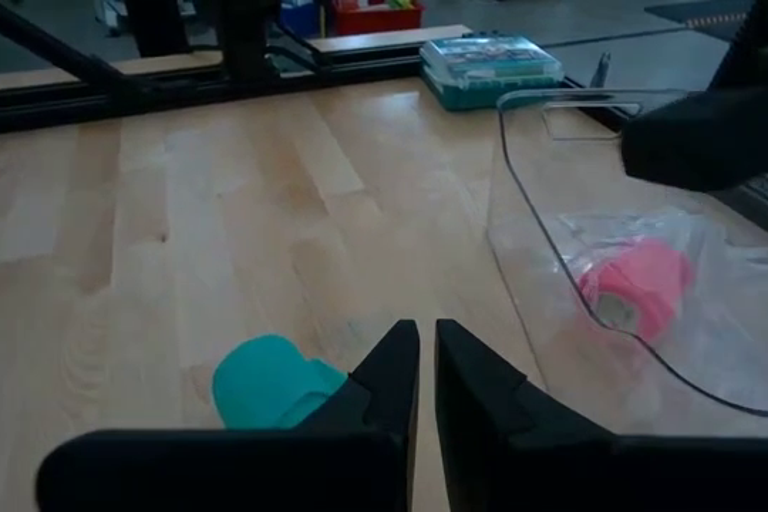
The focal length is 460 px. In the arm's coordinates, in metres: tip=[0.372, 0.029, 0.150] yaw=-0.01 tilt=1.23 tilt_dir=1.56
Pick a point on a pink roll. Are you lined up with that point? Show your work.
Pink roll: at (635, 285)
Where the gripper would land if lowered vertically: below the image
Offset right in the image ≈ 0.174 m
Offset up in the image ≈ 0.166 m
Image right, in the arm's axes = (cos(yaw), sin(yaw)) = (cos(-0.01), sin(-0.01)) = (1.000, -0.010)
Image up, in the arm's axes = (-sin(yaw), cos(yaw)) = (0.010, 1.000)
Move = offset right × image right + offset up × image up = 0.174 × (1.000, -0.010) + 0.166 × (0.010, 1.000) = (0.176, 0.164) m
New position = tip + move = (0.372, 0.029) + (0.176, 0.164) = (0.548, 0.193) m
Distance to move = √(0.176² + 0.164²) = 0.241 m
Lined up (within 0.02 m)? 0.241 ≥ 0.02, so no
